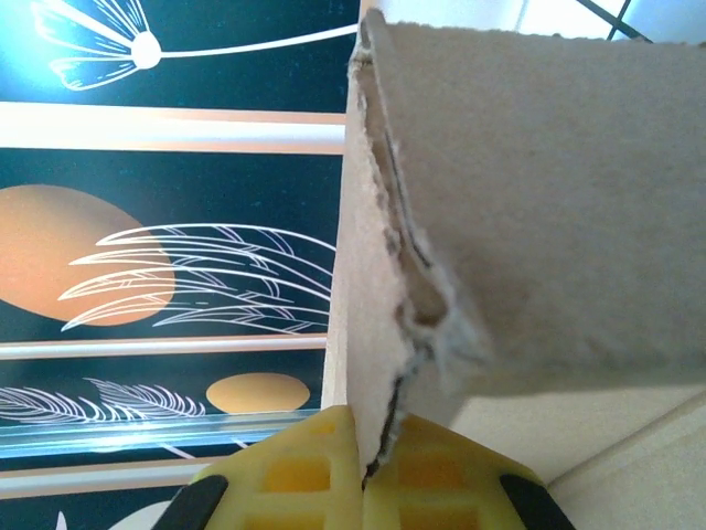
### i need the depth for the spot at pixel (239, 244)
around 49.9 centimeters

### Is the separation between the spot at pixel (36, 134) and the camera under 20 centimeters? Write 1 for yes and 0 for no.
0

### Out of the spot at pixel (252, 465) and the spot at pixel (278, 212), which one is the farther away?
the spot at pixel (278, 212)

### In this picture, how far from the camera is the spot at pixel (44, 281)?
around 50.9 centimeters

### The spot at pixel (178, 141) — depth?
around 39.7 centimeters

